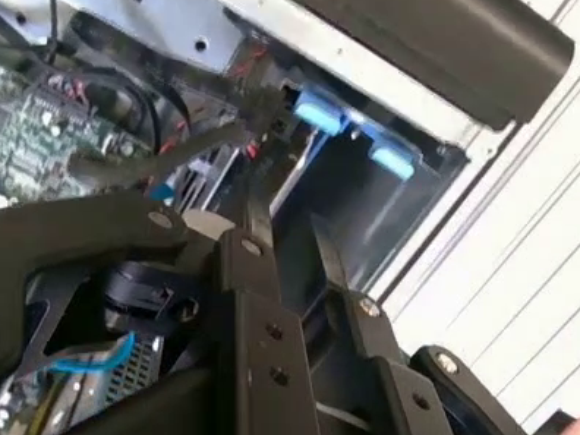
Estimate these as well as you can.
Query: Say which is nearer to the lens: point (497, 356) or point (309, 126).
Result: point (309, 126)
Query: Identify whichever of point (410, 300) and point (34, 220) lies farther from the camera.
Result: point (410, 300)
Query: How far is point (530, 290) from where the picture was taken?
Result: 423 millimetres
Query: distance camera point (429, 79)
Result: 187 millimetres
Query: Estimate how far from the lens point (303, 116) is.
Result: 199 millimetres
